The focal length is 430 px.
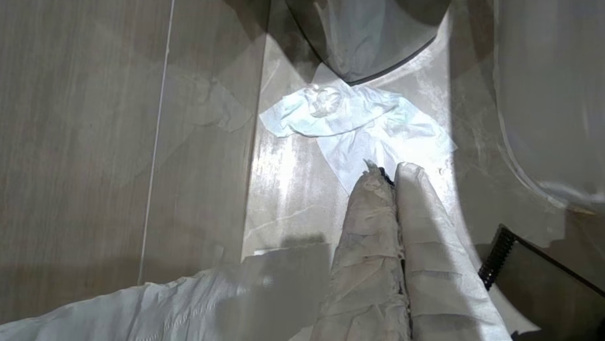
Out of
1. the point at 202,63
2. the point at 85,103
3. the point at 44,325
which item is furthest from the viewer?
the point at 202,63

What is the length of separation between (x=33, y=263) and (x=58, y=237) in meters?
0.02

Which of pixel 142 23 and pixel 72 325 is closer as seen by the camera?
pixel 72 325

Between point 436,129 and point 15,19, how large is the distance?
511mm

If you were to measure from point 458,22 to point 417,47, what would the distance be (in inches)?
3.76

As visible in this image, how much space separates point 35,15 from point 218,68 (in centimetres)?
24.8

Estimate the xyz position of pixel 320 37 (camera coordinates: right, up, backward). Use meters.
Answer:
(0.022, 0.159, -0.537)

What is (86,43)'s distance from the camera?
0.28 m

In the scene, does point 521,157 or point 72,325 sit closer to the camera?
point 72,325

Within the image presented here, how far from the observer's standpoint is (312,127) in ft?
2.08

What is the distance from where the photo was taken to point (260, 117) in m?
0.65

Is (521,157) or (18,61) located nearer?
(18,61)

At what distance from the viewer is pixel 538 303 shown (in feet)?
1.91

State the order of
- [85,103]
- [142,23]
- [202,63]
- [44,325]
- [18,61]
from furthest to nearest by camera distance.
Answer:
[202,63]
[142,23]
[85,103]
[18,61]
[44,325]

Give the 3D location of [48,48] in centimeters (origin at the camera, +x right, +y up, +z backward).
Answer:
(-13.7, 6.6, -25.8)

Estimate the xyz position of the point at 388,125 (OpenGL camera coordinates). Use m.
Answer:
(0.122, 0.064, -0.618)

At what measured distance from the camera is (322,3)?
41.0cm

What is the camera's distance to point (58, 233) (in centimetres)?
27.7

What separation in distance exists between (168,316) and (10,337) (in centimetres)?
8.4

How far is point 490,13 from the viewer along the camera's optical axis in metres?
0.64

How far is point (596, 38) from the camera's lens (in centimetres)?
34.5

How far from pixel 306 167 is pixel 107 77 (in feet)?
1.17

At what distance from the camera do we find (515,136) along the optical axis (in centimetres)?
59.4
